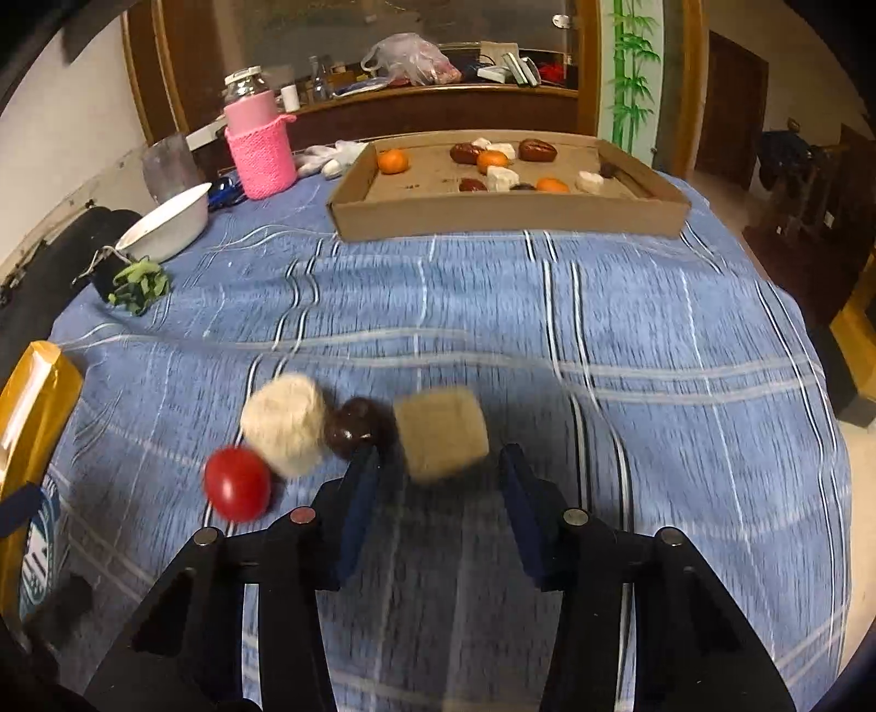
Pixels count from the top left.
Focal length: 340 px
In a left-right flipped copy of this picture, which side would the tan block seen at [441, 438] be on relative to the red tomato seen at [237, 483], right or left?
left
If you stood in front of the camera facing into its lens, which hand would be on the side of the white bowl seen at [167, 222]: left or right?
right
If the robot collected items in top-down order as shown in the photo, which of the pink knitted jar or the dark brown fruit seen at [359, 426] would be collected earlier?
the pink knitted jar
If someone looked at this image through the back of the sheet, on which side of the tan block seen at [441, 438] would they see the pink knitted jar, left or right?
right
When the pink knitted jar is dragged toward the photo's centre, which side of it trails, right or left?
left
